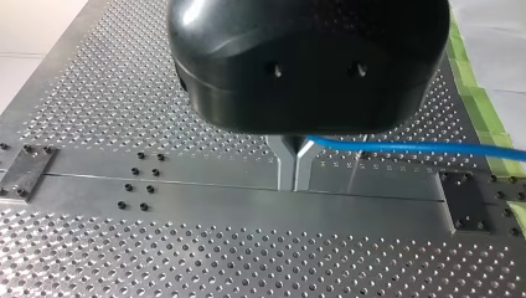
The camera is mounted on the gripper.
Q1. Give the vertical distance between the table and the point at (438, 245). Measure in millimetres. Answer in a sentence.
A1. The point at (438, 245) is 0 mm above the table.

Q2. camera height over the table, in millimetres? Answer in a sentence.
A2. The camera is 436 mm above the table.

